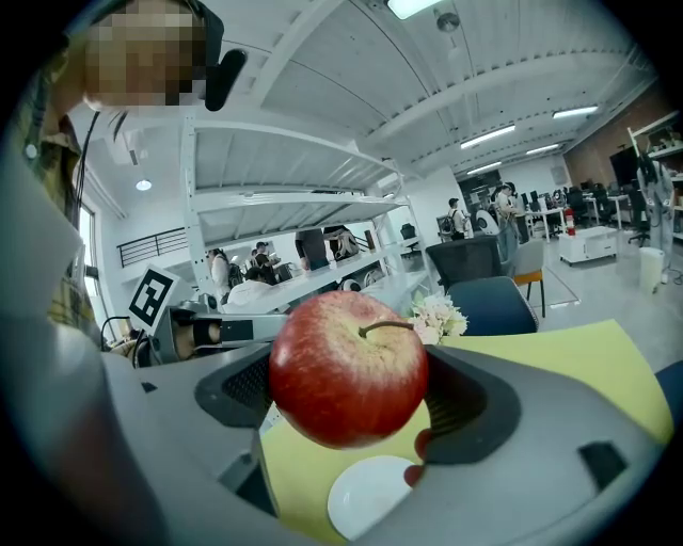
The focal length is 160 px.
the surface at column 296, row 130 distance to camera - 1530 mm.
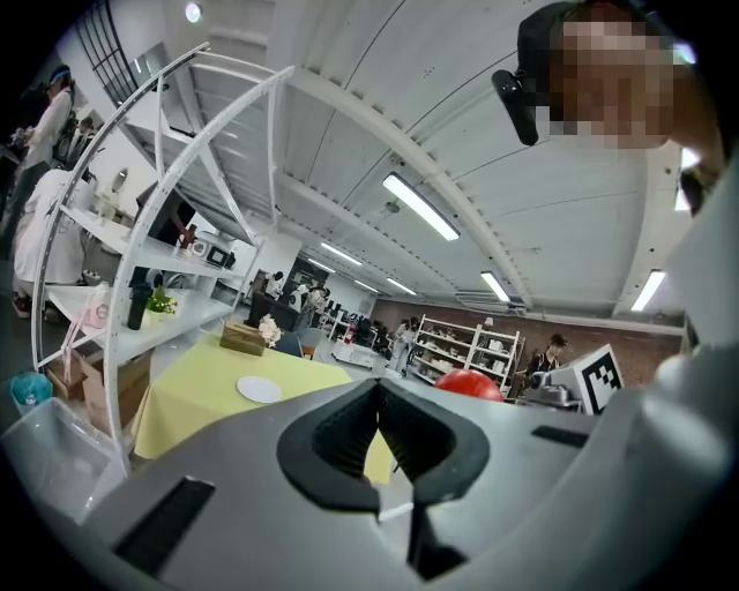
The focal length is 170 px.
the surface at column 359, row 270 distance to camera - 5516 mm.
